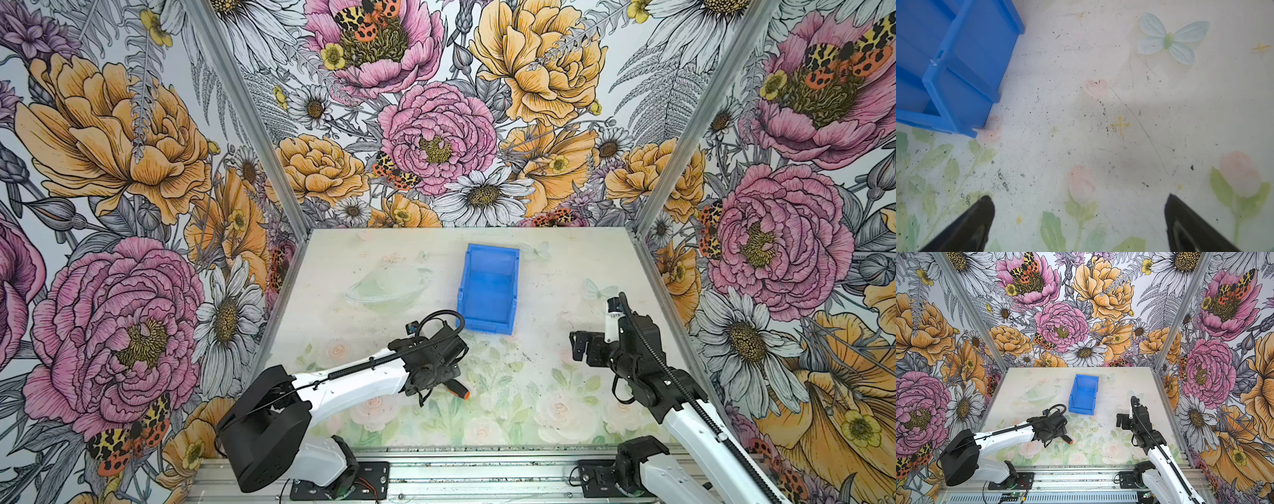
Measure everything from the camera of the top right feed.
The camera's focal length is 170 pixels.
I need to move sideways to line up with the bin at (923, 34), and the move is 25.8cm to the left.
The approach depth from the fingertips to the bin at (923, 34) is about 25.3cm.
